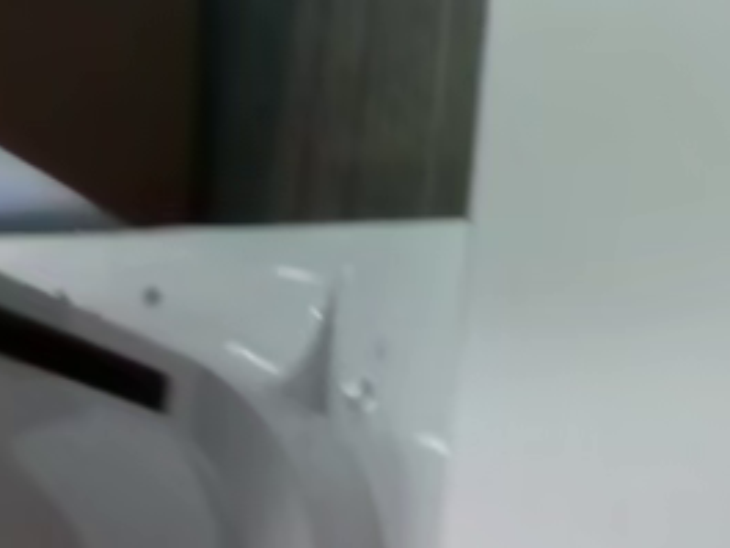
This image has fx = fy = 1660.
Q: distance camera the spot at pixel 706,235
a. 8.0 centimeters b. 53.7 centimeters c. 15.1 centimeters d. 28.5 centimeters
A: d.
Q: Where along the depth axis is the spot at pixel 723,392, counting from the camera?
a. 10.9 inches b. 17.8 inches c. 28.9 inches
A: a.
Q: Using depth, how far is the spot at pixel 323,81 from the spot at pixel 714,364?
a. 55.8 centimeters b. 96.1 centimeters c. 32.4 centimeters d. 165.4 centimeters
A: b.
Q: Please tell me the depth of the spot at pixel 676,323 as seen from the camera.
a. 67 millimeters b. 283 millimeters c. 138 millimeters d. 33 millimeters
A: b.
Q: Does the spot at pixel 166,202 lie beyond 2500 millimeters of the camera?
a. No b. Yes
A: a.
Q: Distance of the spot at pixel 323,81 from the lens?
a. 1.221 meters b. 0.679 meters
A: a.
